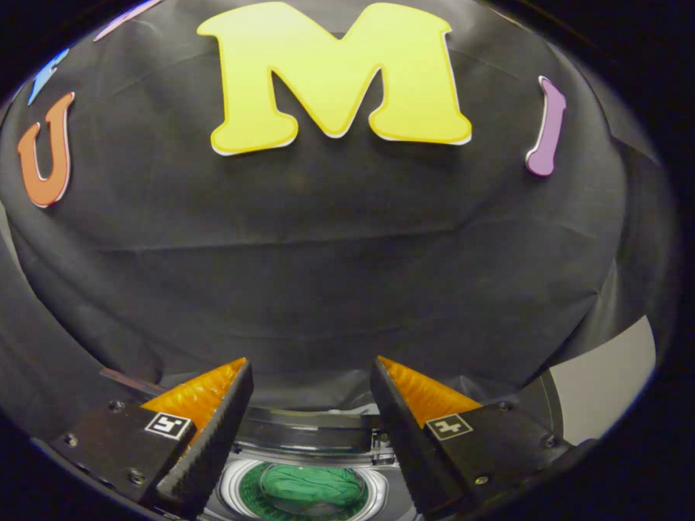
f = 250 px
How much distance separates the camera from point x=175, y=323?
roughly 494 millimetres

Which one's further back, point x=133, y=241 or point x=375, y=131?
point x=133, y=241

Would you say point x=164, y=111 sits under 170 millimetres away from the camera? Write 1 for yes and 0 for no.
0

